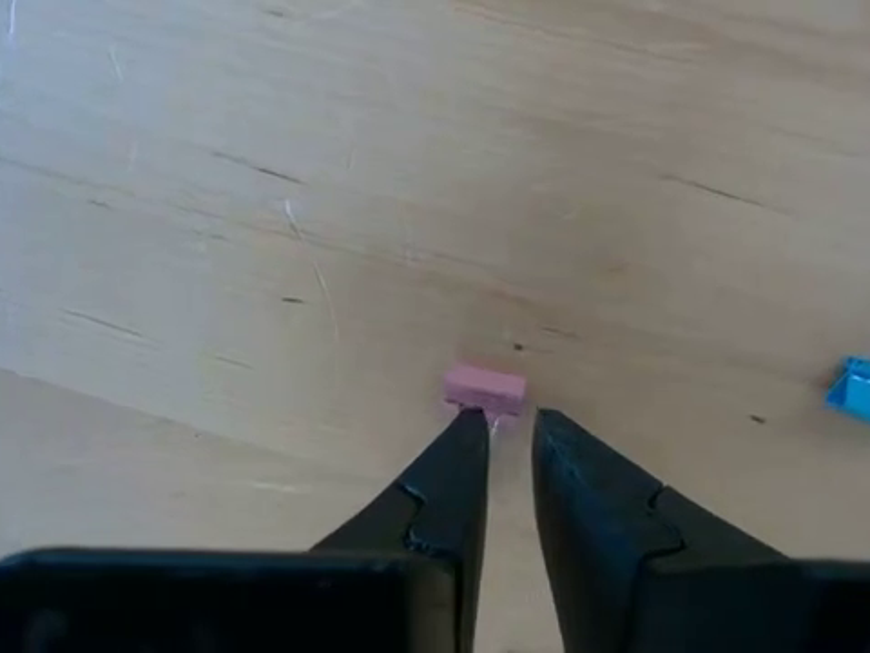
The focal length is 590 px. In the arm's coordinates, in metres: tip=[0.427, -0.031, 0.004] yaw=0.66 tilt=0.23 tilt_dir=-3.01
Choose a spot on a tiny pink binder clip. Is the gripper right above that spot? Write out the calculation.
Tiny pink binder clip: at (486, 385)
Going straight down, the gripper lands at: (515, 417)
Offset right in the image ≈ -0.006 m
Offset up in the image ≈ 0.007 m
Image right, in the arm's axes = (cos(yaw), sin(yaw)) = (cos(0.66), sin(0.66)) = (0.790, 0.613)
Image up, in the arm's axes = (-sin(yaw), cos(yaw)) = (-0.613, 0.790)
Move = offset right × image right + offset up × image up = -0.006 × (0.790, 0.613) + 0.007 × (-0.613, 0.790) = (-0.009, 0.002) m
New position = tip + move = (0.427, -0.031) + (-0.009, 0.002) = (0.418, -0.029) m
Length of the move = √((-0.009)² + 0.002²) = 0.009 m
Lined up (within 0.02 m)? 0.009 < 0.02, so yes
